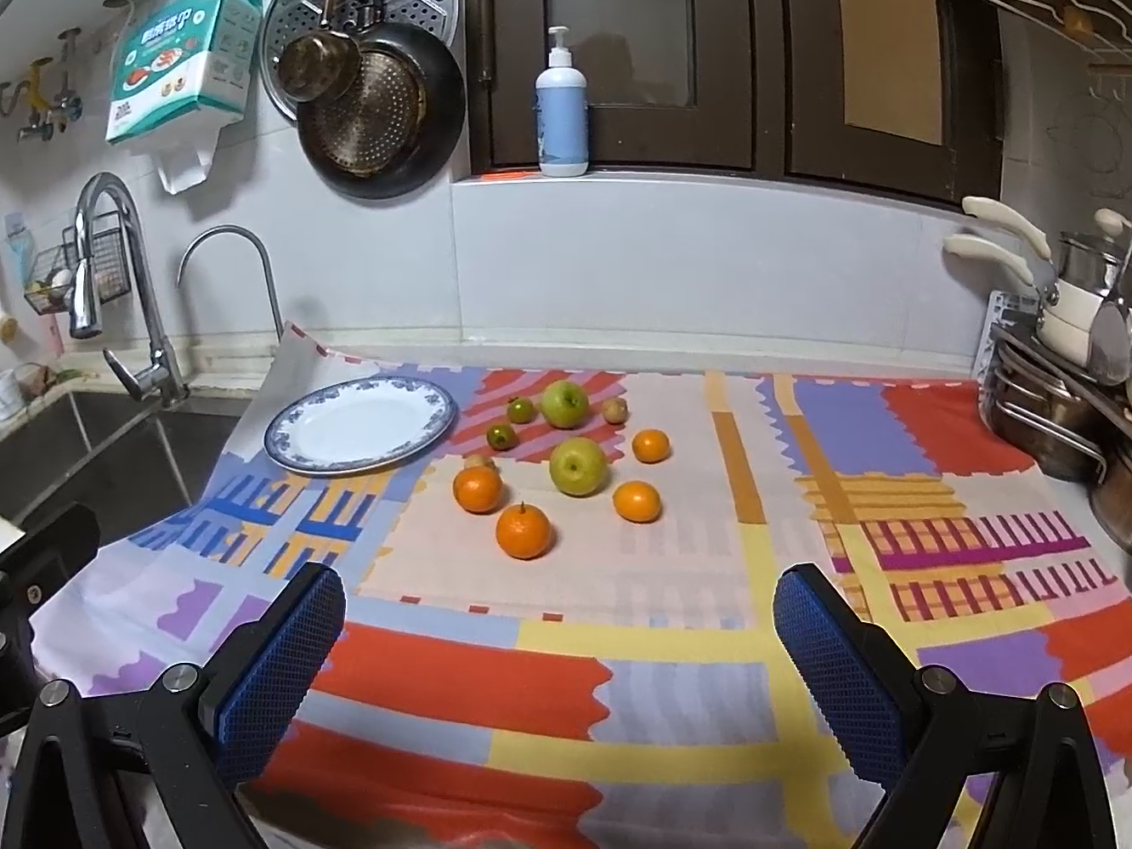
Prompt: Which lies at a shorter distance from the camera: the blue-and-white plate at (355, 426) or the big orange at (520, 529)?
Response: big orange

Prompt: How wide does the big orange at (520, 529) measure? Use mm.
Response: 41

